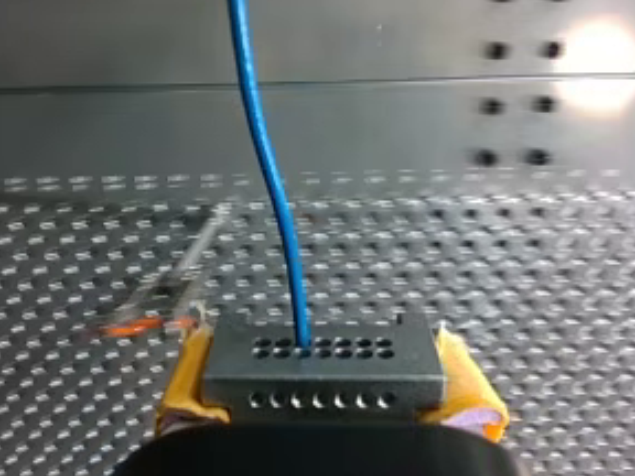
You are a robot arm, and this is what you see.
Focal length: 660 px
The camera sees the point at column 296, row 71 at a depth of 39 cm.
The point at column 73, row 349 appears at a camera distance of 44 cm.
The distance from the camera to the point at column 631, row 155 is 40 cm.
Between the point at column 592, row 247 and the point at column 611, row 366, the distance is 9 cm.
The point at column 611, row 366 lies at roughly 44 cm from the camera.
